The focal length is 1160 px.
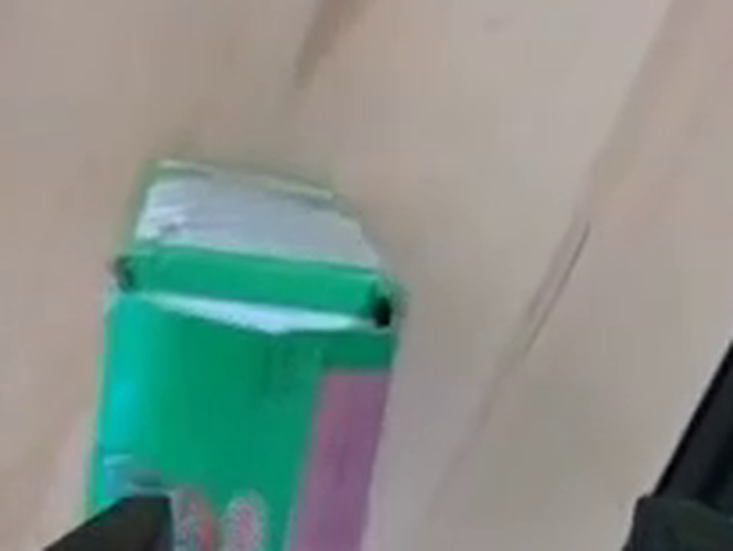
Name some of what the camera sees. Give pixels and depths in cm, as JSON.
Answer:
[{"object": "green cereal box", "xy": [244, 470], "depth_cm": 15.2}]

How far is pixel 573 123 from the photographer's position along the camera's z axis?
0.906 feet

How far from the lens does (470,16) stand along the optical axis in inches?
10.58

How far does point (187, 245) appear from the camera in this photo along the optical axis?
15.5 centimetres

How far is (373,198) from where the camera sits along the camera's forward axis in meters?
0.28

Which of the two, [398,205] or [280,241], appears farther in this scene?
[398,205]

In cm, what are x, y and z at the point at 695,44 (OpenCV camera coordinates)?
(7.6, -5.3, 27.6)

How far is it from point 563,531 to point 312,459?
16.0 cm

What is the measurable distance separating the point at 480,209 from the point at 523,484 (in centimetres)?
7.1

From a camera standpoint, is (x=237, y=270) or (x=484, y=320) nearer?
(x=237, y=270)

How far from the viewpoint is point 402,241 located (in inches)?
10.94

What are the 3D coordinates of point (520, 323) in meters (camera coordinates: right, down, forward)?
(0.037, 0.012, 0.285)

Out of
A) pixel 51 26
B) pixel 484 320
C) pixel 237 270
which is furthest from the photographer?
pixel 484 320

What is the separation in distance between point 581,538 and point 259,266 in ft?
0.57

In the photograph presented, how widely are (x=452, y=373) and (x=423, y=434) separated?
0.67 inches

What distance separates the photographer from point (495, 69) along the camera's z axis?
0.891 ft

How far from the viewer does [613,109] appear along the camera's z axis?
277mm

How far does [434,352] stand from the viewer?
0.28m
